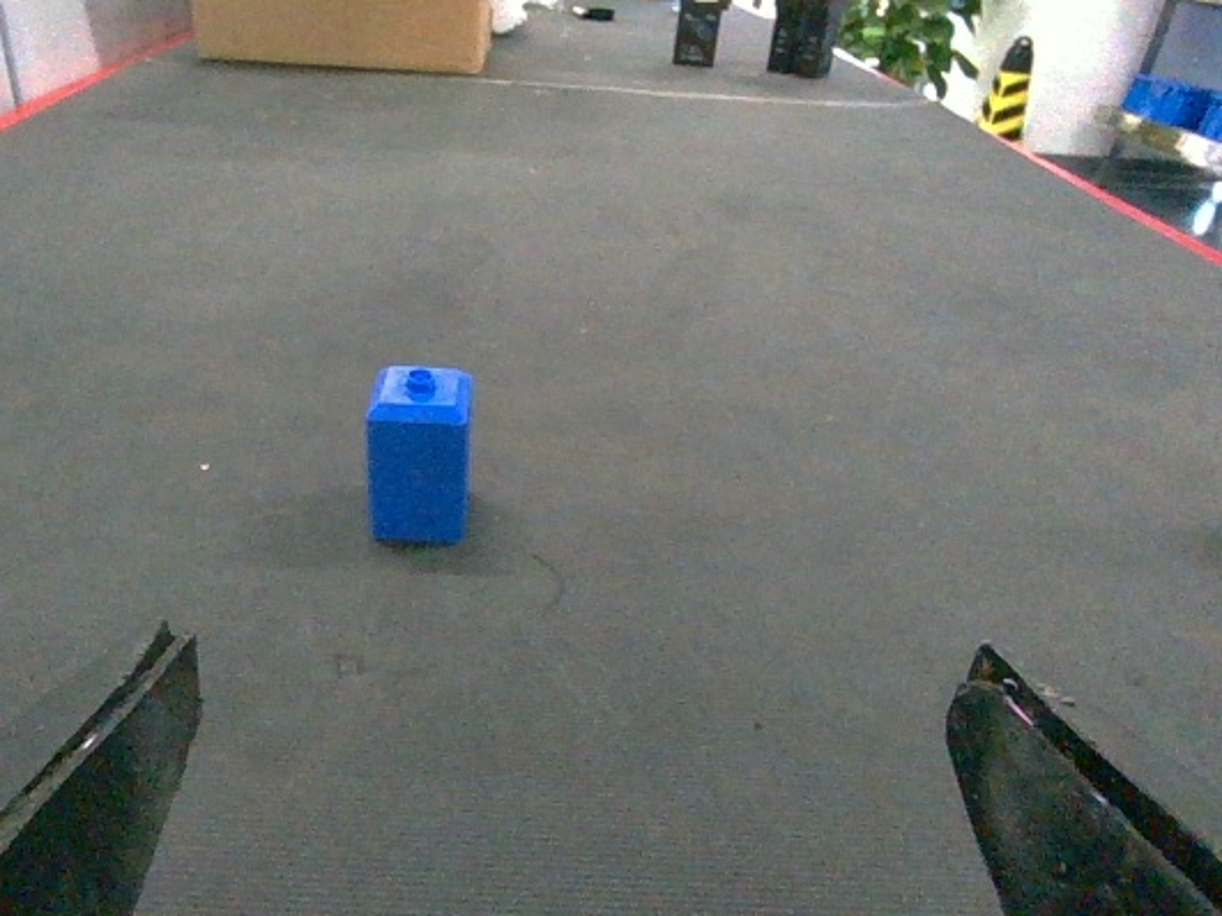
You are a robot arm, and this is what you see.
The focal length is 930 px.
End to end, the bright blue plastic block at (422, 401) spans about 8 cm.
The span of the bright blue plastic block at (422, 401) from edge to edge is 4 cm.
